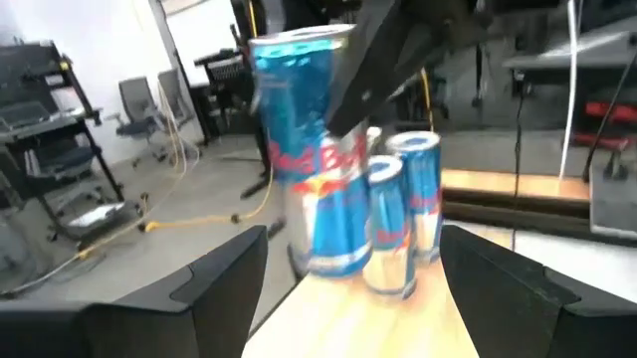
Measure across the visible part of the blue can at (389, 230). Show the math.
True size ≈ 13.2 cm
Edges: (389, 156), (389, 294)
Size in pixels = 294 − 156 = 138 px
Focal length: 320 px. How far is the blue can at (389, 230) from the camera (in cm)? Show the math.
Distance = focal length × true size / size in pixels = 320 × 13.2 / 138 = 30.6 cm
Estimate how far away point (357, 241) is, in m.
0.180
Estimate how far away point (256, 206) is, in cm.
260.9
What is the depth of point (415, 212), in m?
0.325
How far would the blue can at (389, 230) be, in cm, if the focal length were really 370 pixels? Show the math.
Distance = focal length × true size / size in pixels = 370 × 13.2 / 138 = 35.4 cm
